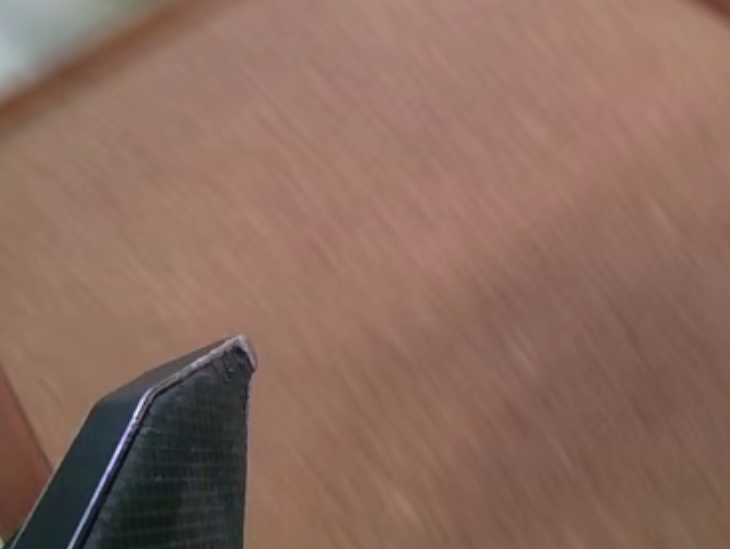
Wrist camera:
Input: What distance separates the point at (505, 108) from the camera? Tell me briefly.
Output: Looks like 0.267 m.
Input: What's the z-distance of the point at (282, 38) from the camera? Tell me briefly.
Output: Roughly 0.308 m from the viewpoint.
Input: camera to the point at (296, 162) distance pls
Tell me briefly.
Output: Maybe 0.271 m.
Input: Which is at less depth: the point at (449, 266) or the point at (102, 406)? Tell me briefly.
Output: The point at (102, 406) sits closer.
Input: Tell me the distance between the camera and the point at (362, 424). Tell me briefly.
Output: Looks like 0.213 m.
Input: Checking: how far is the point at (727, 68) from my camera right now? Tell me briefly.
Output: Its depth is about 0.259 m.
